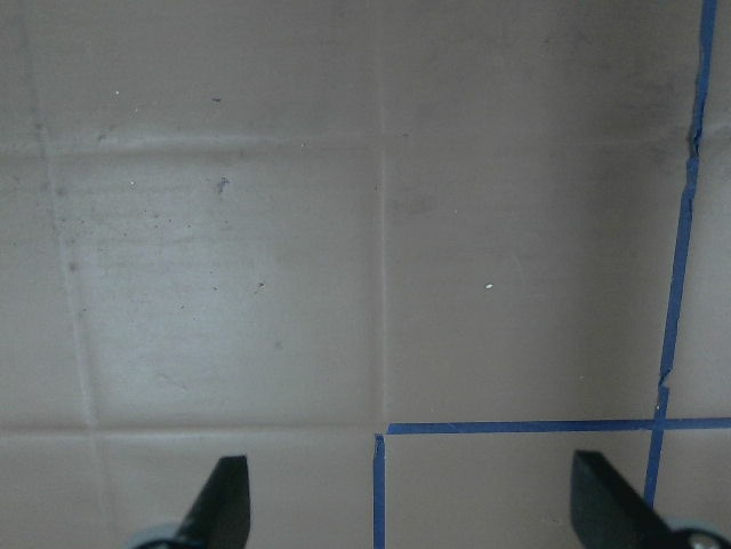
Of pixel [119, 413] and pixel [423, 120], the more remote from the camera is pixel [119, 413].
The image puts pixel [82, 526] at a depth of 0.475m.
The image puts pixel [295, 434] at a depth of 0.450m.
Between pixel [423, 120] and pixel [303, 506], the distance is 0.340m.
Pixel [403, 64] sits 0.379m from the camera.
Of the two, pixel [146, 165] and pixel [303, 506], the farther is pixel [303, 506].
